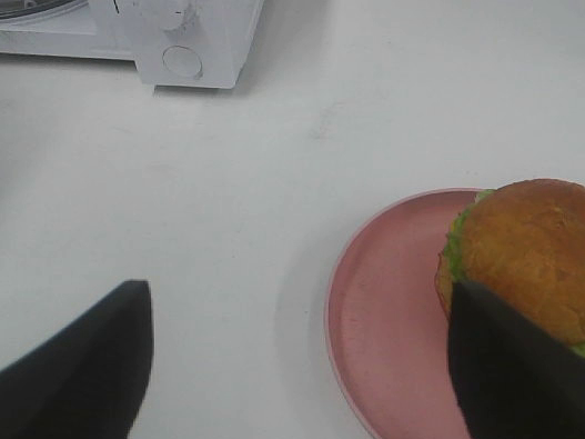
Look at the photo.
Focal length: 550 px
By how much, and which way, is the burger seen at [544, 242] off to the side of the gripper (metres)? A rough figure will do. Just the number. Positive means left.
-0.14
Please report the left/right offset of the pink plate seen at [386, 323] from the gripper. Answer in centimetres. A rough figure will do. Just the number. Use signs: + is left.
-6
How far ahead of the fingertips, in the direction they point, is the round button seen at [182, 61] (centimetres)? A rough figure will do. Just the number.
42
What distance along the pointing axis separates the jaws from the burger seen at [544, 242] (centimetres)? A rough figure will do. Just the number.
17
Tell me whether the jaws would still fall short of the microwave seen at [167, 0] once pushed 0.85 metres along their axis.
No.
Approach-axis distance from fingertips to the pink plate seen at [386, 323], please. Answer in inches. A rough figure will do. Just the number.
8
